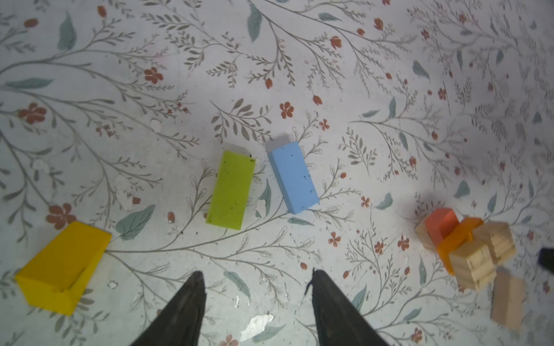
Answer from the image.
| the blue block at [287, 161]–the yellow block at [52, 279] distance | 18.1 cm |
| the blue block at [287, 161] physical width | 3.1 cm |
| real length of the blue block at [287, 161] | 6.0 cm |
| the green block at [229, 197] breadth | 2.9 cm |
